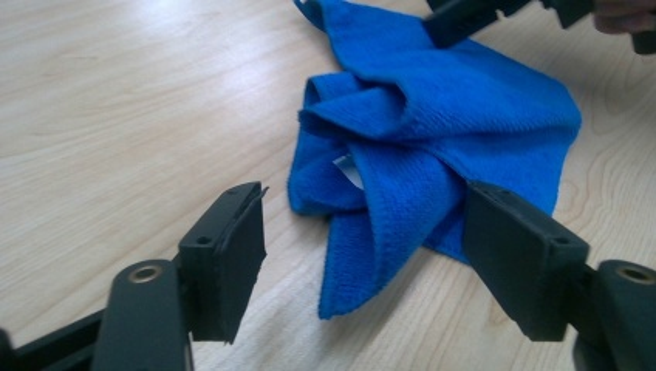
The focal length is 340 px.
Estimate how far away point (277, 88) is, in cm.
21.9
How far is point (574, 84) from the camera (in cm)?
24.4
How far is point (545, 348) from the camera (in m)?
0.133
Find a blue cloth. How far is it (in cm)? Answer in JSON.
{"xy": [440, 118], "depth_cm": 14.7}
